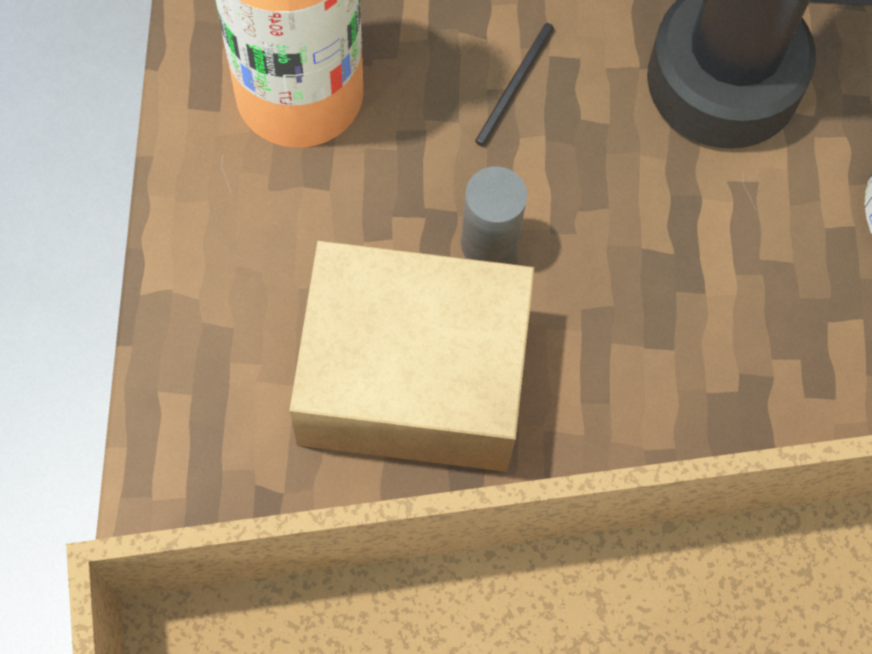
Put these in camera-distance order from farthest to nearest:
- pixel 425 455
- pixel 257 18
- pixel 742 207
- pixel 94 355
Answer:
pixel 94 355, pixel 742 207, pixel 425 455, pixel 257 18

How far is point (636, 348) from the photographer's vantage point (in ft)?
2.221

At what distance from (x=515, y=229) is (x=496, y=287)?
1.45 inches

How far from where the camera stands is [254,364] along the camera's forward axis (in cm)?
67.0

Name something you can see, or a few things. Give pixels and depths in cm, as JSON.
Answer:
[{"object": "cylinder", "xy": [493, 215], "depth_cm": 64.2}, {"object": "box", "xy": [412, 356], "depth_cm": 62.0}]

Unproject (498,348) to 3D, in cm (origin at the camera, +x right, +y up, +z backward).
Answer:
(2.5, -0.9, -62.2)

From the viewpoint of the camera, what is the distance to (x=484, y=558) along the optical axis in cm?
63.9

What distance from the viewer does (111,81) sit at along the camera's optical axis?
1689mm

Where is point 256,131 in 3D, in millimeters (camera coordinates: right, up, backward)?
(-83, 90, -707)

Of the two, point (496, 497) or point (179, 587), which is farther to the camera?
point (179, 587)

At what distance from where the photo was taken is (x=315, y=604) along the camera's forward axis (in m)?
0.631

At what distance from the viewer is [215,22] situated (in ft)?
2.395

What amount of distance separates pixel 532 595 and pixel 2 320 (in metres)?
1.077

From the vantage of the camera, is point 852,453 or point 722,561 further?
point 722,561

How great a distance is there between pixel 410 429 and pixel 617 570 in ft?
0.353

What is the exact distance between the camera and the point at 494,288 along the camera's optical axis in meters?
0.631

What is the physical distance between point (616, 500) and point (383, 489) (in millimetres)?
109

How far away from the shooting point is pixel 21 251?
63.59 inches
